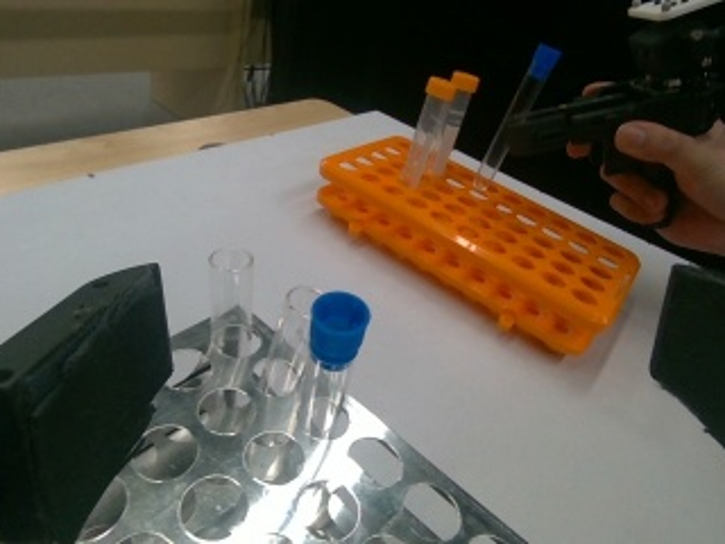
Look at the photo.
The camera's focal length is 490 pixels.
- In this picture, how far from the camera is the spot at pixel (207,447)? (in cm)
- About 15.3 cm.
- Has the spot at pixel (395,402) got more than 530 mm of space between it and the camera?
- no
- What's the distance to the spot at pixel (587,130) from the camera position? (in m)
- About 0.344 m from the camera.
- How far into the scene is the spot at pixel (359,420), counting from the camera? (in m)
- Somewhere near 0.176 m.
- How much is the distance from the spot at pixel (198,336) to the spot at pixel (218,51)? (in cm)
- 179.1 cm
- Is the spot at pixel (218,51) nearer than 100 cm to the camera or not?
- no
